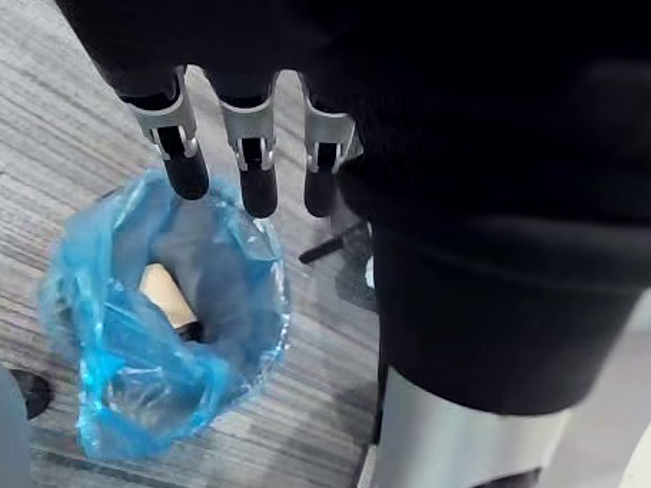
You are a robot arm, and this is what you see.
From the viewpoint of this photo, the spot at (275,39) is 75 mm away.
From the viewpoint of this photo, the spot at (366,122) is 70 mm away.
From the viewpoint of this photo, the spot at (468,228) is 57 mm away.
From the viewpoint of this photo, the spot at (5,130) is 599 mm away.
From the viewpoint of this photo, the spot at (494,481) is 72 mm away.
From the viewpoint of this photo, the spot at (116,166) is 659 mm away.
